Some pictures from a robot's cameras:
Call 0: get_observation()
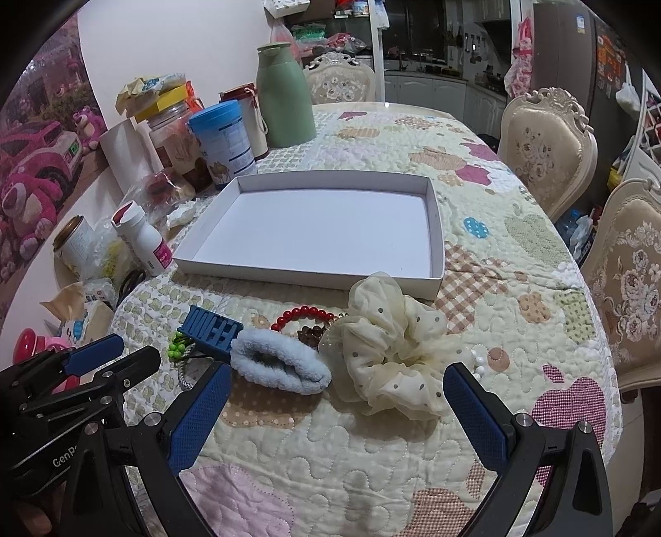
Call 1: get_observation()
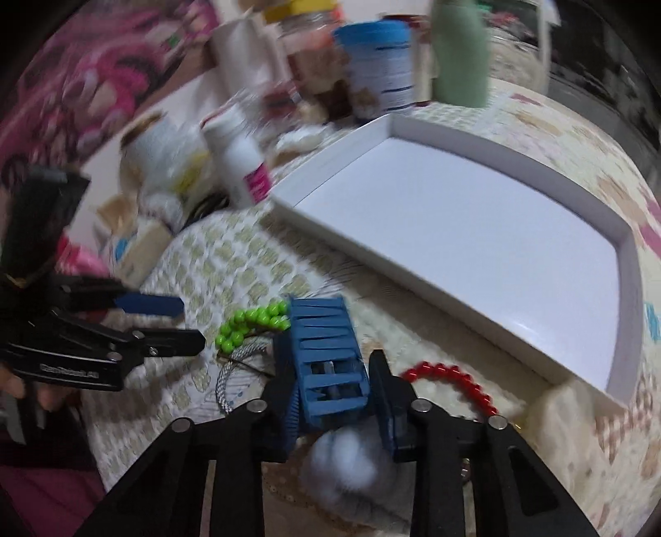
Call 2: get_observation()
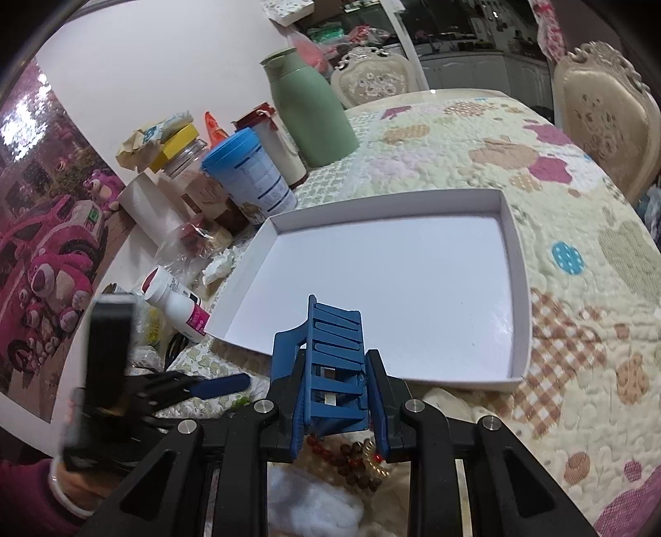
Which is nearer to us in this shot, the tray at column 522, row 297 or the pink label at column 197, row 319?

the tray

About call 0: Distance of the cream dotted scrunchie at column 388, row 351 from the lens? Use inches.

7.2 inches

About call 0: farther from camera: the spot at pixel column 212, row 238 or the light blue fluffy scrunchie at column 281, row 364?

the spot at pixel column 212, row 238

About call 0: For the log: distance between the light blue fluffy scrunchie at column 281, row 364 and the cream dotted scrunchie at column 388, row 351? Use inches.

3.3 inches

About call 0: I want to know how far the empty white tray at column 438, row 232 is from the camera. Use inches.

10.8 inches

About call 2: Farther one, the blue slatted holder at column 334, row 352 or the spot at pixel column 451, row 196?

the spot at pixel column 451, row 196

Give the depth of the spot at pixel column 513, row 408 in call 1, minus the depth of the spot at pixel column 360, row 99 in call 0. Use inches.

-43.8 inches

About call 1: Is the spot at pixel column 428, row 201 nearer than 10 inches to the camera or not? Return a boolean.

true

